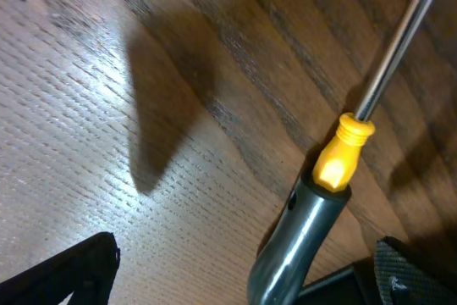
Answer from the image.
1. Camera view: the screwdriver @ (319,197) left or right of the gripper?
Going by the photo, right.
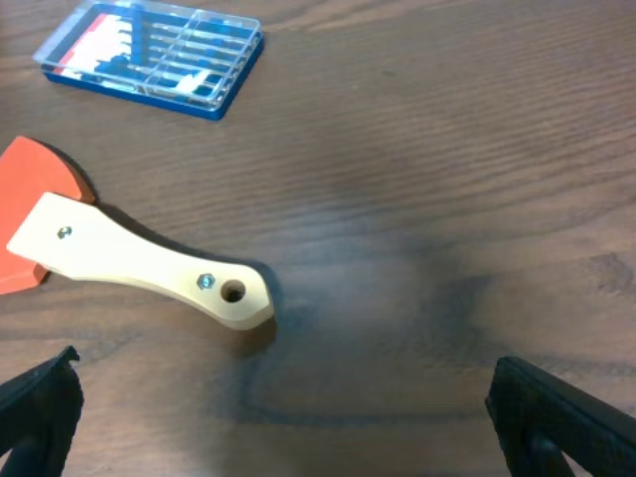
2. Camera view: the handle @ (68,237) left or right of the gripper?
Going by the photo, left.
